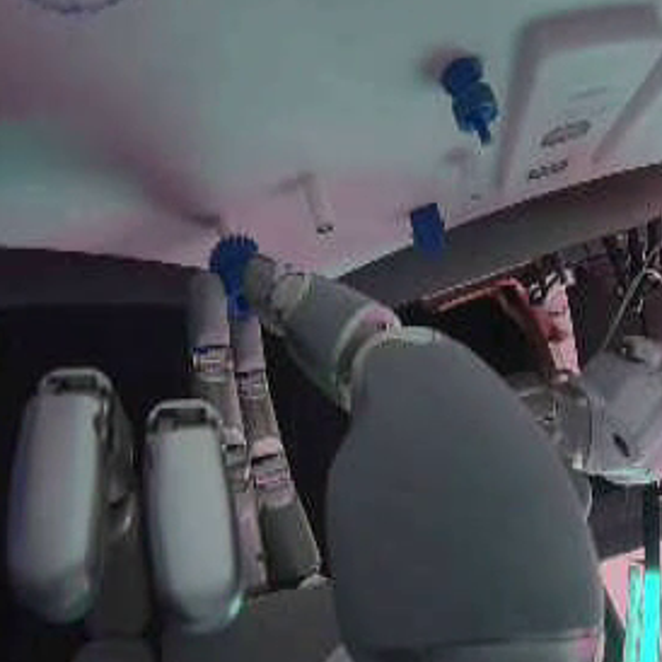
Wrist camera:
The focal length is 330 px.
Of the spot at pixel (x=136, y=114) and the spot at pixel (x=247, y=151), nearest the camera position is the spot at pixel (x=136, y=114).
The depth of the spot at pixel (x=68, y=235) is 9.2 centimetres.
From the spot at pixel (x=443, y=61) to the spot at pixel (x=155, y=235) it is 11.6 centimetres.
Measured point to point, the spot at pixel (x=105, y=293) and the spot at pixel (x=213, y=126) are 10.7 centimetres apart.
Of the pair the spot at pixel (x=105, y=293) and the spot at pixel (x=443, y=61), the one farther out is the spot at pixel (x=105, y=293).
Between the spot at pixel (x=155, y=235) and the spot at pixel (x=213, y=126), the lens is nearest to the spot at pixel (x=213, y=126).
